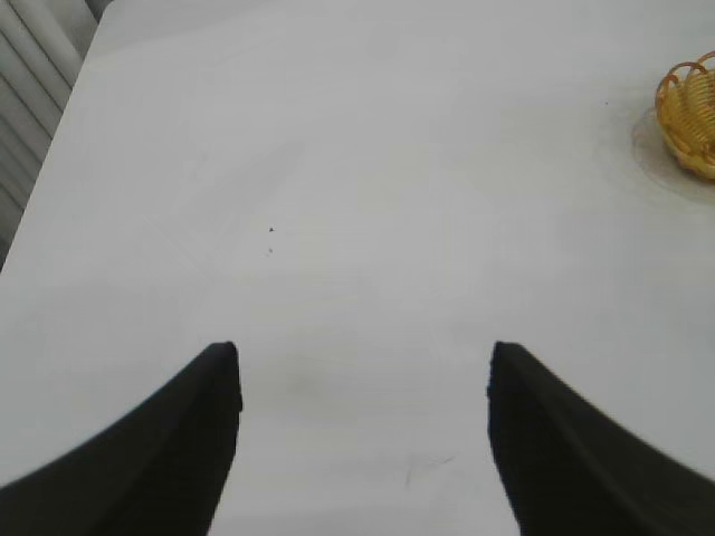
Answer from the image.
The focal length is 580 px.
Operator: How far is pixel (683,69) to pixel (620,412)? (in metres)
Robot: 0.32 m
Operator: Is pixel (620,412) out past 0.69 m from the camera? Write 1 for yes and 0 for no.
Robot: 0
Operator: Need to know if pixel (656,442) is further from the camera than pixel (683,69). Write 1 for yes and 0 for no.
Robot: 0
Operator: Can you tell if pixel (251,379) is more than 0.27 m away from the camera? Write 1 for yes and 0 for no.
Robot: 1
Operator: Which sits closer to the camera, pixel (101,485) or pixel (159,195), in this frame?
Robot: Pixel (101,485)
